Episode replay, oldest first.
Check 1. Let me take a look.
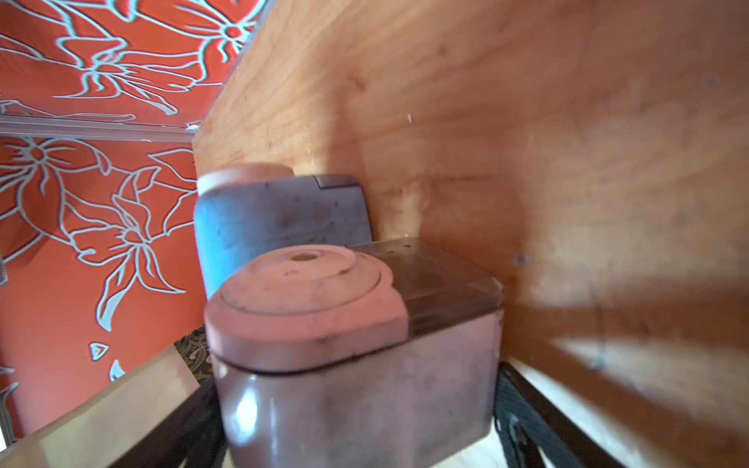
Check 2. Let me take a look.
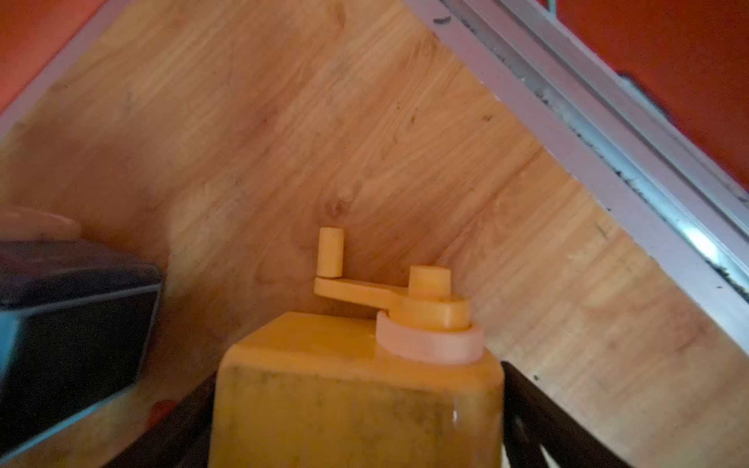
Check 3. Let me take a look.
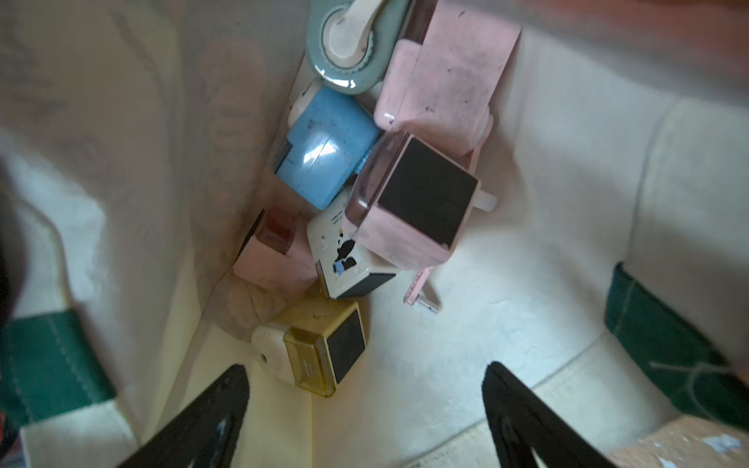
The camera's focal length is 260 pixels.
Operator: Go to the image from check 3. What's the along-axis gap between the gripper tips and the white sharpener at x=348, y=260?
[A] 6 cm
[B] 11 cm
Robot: B
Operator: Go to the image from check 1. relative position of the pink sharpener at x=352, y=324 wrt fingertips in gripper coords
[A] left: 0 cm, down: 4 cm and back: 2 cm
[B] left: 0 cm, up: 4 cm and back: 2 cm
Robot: B
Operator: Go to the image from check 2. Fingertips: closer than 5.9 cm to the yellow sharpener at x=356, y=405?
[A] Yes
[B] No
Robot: A
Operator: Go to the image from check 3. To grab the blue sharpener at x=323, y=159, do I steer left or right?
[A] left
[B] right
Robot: A
